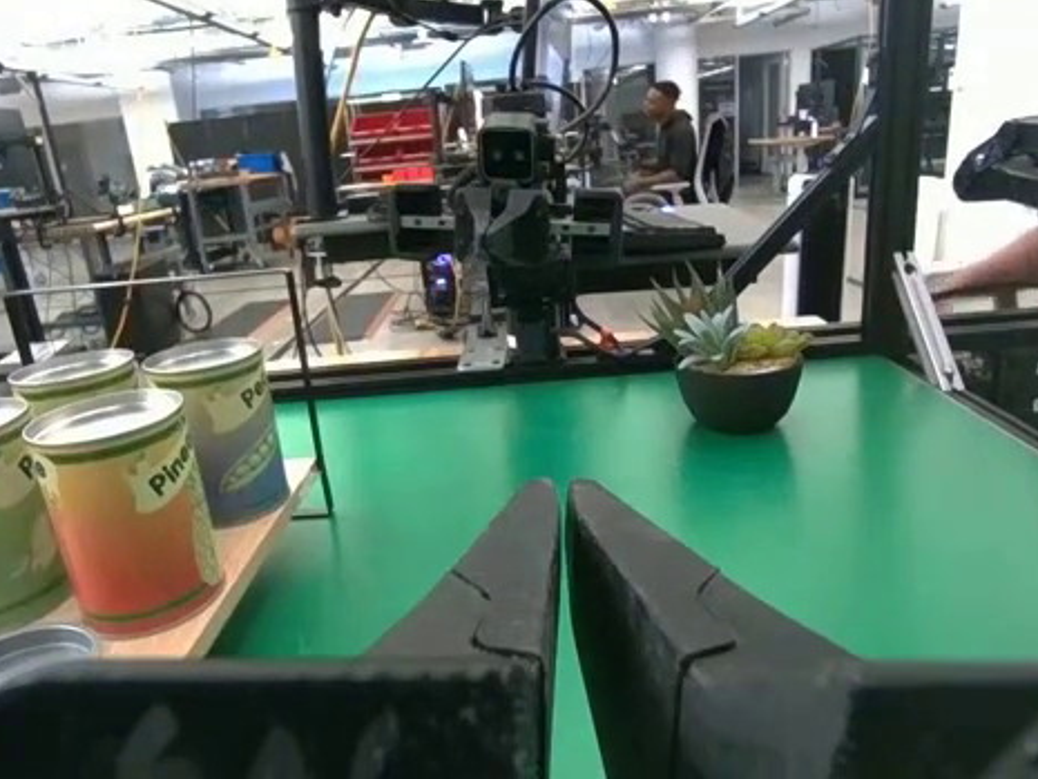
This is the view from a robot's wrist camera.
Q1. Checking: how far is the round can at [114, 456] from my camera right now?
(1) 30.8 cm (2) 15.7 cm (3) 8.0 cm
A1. 1

